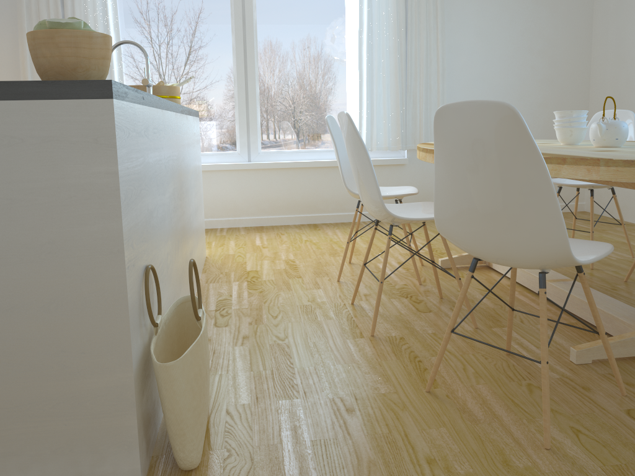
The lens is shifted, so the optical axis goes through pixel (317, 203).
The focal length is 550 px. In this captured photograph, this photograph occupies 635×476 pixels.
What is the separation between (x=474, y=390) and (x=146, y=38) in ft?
12.6

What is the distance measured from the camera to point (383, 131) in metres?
4.62

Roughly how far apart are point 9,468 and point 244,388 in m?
0.72

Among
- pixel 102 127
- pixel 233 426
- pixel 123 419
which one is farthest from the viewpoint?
pixel 233 426

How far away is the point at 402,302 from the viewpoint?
103 inches

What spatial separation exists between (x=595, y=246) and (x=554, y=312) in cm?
91

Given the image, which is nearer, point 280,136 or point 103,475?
point 103,475

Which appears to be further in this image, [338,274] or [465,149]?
[338,274]

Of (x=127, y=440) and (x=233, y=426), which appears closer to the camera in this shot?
(x=127, y=440)

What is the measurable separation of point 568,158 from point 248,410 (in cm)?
126

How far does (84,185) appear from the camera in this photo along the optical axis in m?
1.18

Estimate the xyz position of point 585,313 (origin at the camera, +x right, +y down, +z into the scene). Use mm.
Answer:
(1117, 461, 2286)

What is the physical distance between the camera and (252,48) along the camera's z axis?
4.55 meters

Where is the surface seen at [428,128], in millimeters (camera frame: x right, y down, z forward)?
(954, -641, 4706)

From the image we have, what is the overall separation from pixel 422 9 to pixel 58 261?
4059mm

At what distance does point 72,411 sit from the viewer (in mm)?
1242

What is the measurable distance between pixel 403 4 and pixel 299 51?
939 mm

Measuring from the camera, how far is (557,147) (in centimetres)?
240

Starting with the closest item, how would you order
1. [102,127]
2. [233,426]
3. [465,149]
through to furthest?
[102,127] → [465,149] → [233,426]

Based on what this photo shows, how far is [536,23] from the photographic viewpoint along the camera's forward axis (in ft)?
15.7

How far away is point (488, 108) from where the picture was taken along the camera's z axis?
4.52 ft

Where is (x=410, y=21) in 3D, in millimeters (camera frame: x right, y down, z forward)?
(770, -1512, 4557)

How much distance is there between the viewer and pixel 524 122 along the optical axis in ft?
4.35
